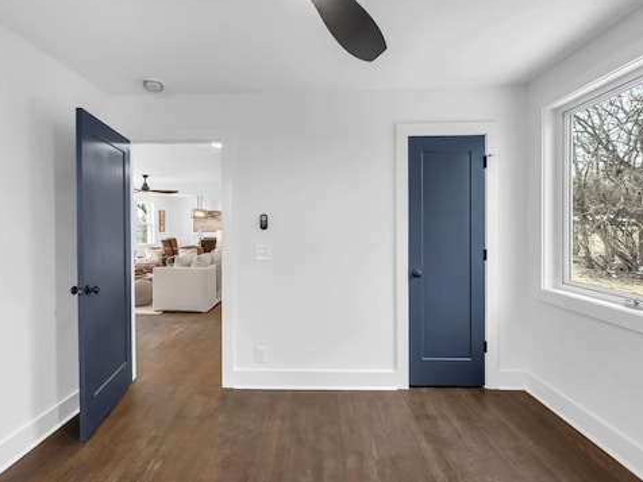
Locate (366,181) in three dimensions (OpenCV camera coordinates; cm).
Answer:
(35, -48, 302)

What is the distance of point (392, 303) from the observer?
306 cm

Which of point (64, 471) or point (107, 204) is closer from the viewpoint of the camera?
point (64, 471)

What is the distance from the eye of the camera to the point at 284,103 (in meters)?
2.96

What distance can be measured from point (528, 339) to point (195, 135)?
314 cm

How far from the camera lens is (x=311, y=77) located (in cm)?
271

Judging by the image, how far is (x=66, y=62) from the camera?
228 centimetres

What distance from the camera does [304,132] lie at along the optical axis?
2.98m

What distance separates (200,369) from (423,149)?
273 cm

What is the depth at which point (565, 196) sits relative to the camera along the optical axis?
9.37 feet

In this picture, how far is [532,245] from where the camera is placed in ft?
9.99

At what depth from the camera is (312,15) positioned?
193cm

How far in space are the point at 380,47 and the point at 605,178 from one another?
1880 mm

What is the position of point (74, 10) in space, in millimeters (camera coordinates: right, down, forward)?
(-1264, -1183, 1759)

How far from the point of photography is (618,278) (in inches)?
97.3

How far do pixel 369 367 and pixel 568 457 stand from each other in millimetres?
1296

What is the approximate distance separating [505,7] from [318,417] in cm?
265

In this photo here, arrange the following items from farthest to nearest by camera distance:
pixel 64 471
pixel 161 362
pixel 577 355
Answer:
1. pixel 161 362
2. pixel 577 355
3. pixel 64 471

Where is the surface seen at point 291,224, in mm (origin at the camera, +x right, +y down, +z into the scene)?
(-261, -134, 2999)

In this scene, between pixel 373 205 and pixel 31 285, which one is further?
pixel 373 205

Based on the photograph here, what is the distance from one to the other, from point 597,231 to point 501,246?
619 millimetres

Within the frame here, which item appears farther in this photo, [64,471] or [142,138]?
[142,138]

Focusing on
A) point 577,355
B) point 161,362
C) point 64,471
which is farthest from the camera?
point 161,362
